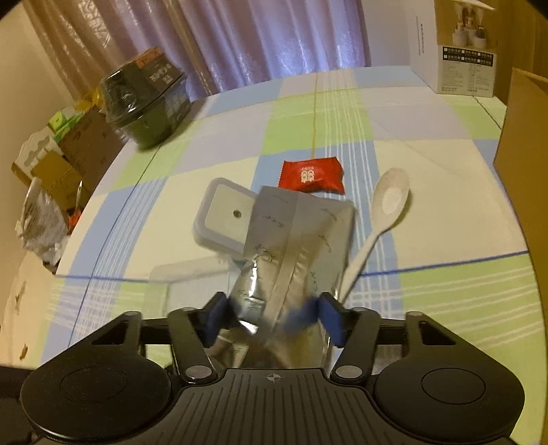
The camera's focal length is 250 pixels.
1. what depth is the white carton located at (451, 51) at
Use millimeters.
248 mm
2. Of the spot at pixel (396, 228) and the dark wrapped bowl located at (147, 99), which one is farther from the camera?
the dark wrapped bowl located at (147, 99)
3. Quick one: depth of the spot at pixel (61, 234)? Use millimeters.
810 mm
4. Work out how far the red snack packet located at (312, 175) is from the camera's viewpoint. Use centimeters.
25 cm
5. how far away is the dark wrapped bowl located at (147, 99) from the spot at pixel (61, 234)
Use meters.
0.83 m
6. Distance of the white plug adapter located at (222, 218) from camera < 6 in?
no
